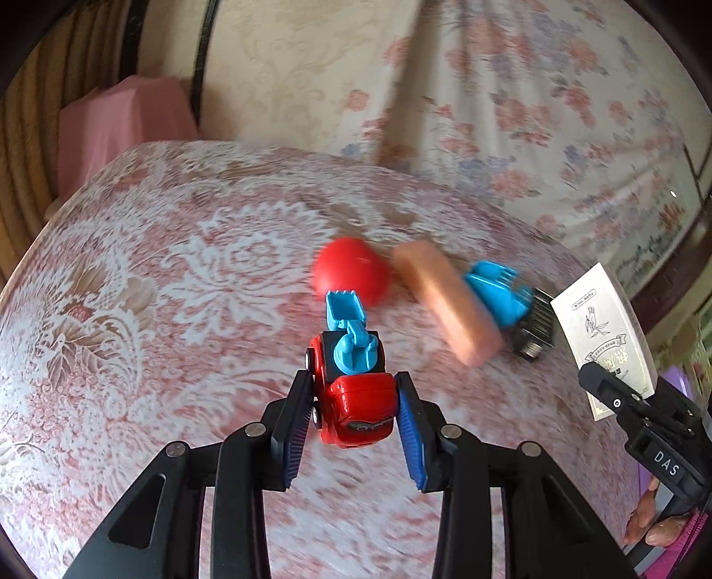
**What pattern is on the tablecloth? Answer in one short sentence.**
The tablecloth has a lacy floral pattern.

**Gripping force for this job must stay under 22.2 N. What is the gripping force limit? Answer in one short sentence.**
The gripping force limit is 22.2 N.

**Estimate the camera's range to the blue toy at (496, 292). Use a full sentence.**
Measured from the camera, the blue toy at (496, 292) is 259 millimetres away.

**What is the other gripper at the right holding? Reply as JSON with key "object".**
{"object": "white box"}

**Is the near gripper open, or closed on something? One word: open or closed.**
Closed

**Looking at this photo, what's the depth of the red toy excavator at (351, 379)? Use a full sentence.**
The distance between the lens and the red toy excavator at (351, 379) is 101 millimetres.

